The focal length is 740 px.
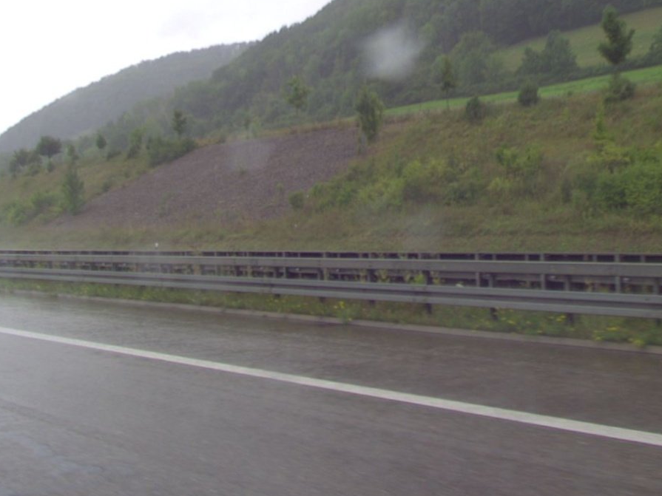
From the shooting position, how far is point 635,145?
41.0 m

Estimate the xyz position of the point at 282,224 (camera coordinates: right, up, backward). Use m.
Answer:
(-3.42, 1.66, -52.14)

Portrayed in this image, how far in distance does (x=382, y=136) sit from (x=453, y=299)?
54.0 m

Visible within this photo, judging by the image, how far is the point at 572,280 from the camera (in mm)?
12766

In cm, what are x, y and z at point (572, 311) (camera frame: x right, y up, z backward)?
(351, -89, -1066)

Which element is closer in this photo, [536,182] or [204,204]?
[536,182]

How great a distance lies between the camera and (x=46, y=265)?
79.8 ft

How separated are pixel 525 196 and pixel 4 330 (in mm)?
32900

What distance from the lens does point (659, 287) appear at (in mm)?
10126

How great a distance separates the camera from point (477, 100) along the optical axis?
186 feet

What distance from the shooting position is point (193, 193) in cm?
7395

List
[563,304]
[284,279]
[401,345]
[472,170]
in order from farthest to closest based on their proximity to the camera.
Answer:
[472,170]
[284,279]
[401,345]
[563,304]

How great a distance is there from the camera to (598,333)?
10529 mm

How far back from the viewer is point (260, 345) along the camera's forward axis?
15.4 m

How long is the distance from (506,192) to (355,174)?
54.8ft

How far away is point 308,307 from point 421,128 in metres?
49.1

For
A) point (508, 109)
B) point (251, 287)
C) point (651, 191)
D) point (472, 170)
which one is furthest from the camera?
point (508, 109)

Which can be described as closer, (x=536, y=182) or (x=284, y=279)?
(x=284, y=279)

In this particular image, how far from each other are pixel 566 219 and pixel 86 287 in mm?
23615

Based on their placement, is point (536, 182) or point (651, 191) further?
point (536, 182)

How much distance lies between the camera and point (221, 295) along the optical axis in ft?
55.1

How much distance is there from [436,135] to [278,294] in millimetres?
44898

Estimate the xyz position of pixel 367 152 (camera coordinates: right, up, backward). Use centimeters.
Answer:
(307, 788, -6221)
